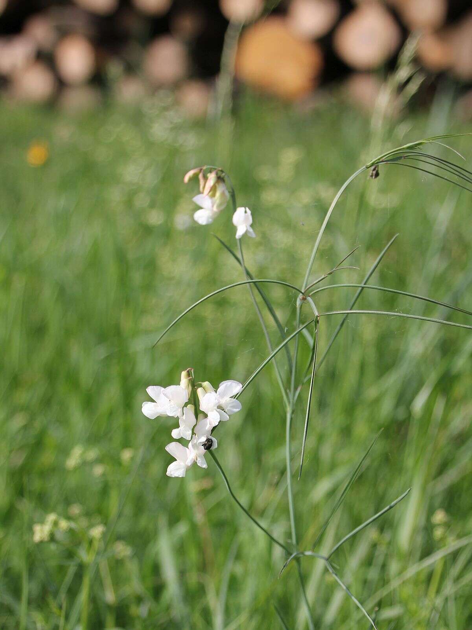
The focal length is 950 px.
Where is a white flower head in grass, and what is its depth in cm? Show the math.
Position in the image: (209, 195)
Edges: (202, 167), (211, 222)
Size in pixels = √((211 - 202)² + (222 - 167)²) = 56 px
Actual size ≈ 2.8 cm
Depth = focal length · actual size / size in pixels = 950 · 2.8 / 56 = 47.5 cm
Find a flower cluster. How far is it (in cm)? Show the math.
Position in the image: (192, 417)
Edges: (170, 476), (205, 381)
Size in pixels = √((205 - 170)² + (476 - 381)²) = 101 px
Actual size ≈ 4.5 cm
Depth = focal length · actual size / size in pixels = 950 · 4.5 / 101 = 42.3 cm
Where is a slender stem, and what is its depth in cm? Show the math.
Position in the image: (325, 224)
Edges: (301, 287), (362, 166)
Size in pixels = √((362 - 301)² + (287 - 166)²) = 136 px
Actual size ≈ 6.0 cm
Depth = focal length · actual size / size in pixels = 950 · 6.0 / 136 = 41.9 cm
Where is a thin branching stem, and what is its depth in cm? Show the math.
Position in the image: (242, 506)
Edges: (208, 451), (288, 552)
Size in pixels = √((288 - 208)² + (552 - 451)²) = 129 px
Actual size ≈ 6.4 cm
Depth = focal length · actual size / size in pixels = 950 · 6.4 / 129 = 47.1 cm
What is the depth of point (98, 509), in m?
0.724
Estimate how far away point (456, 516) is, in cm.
73.4
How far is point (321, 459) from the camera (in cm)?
75.9
